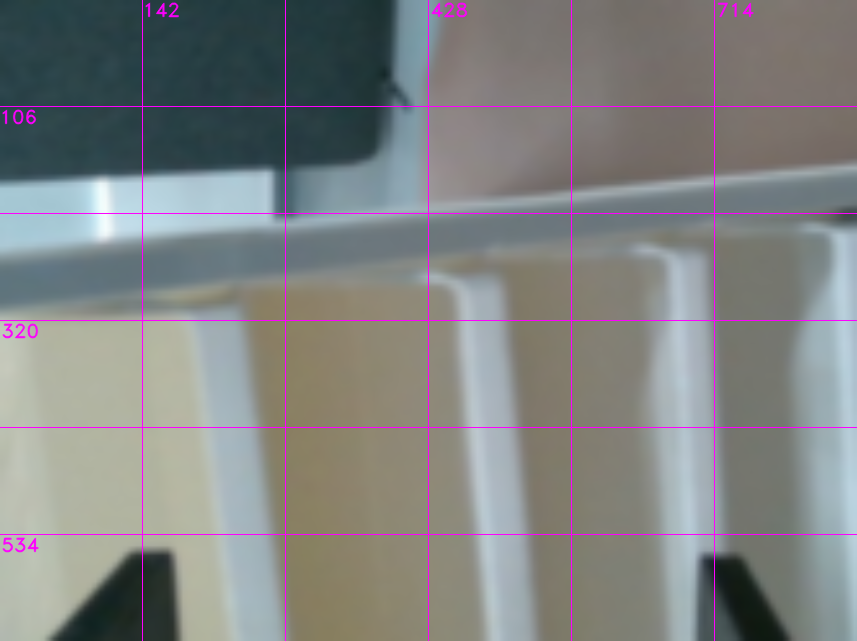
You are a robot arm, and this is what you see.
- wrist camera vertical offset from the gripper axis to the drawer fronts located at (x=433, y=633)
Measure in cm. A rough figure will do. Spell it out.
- Down by four centimetres.
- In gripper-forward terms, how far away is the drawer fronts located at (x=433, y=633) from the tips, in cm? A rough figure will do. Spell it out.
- Seven centimetres.
